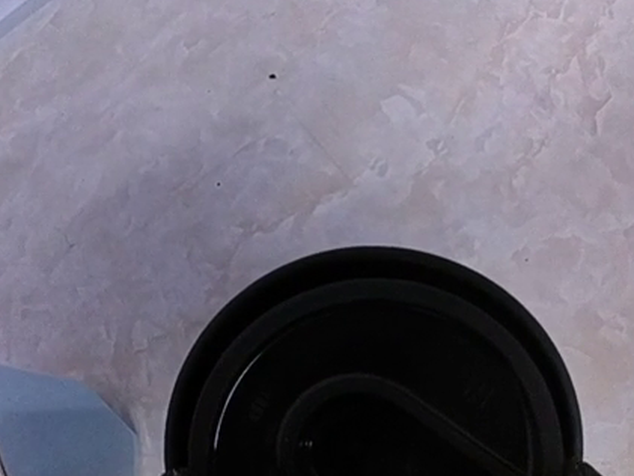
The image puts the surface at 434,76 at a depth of 10 inches.
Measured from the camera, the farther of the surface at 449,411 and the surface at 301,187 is the surface at 301,187.
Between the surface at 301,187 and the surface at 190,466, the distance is 6 inches.
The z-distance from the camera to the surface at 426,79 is 10 inches.
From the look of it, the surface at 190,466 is 4 inches from the camera.
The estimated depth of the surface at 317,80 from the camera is 10 inches.
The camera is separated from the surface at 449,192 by 9 inches.
